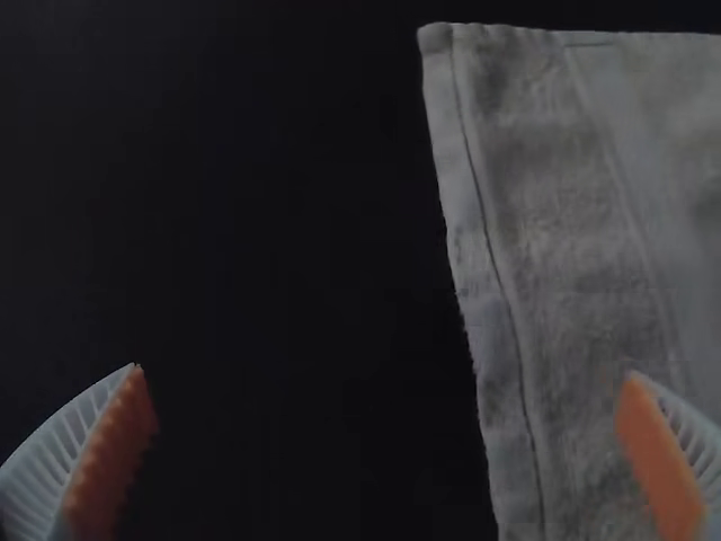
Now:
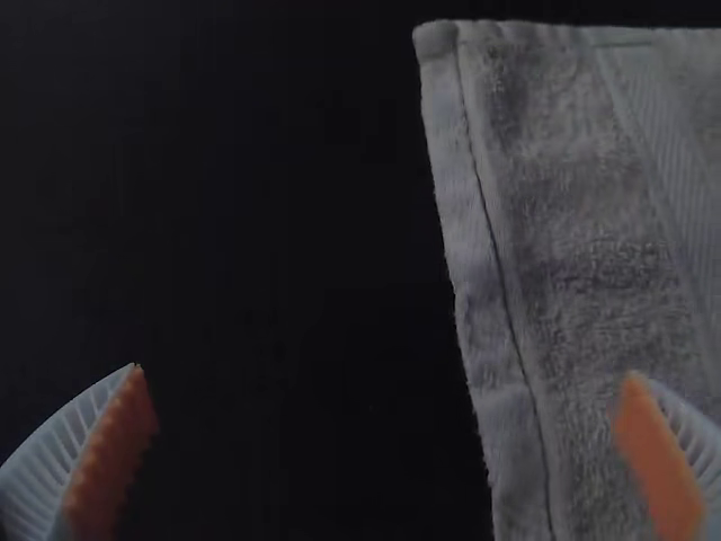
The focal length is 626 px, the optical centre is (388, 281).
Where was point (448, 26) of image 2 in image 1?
[445, 27]
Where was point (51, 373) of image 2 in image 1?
[103, 291]
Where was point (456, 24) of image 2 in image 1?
[452, 25]
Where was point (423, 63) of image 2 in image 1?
[425, 56]
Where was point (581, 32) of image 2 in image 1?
[553, 34]
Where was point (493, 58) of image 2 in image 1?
[480, 52]
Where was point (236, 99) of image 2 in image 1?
[271, 79]
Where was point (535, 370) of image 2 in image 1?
[512, 285]
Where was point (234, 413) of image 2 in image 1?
[266, 316]
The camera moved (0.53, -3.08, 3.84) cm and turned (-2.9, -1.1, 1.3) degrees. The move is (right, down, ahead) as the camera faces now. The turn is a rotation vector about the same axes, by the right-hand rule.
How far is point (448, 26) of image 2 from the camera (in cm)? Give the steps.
In image 1: (445, 27)
Lens distortion: too large to triangulate
Depth ≈ 18.6 cm
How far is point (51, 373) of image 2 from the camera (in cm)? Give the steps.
In image 1: (103, 291)
Lens distortion: too large to triangulate
Depth ≈ 15.2 cm
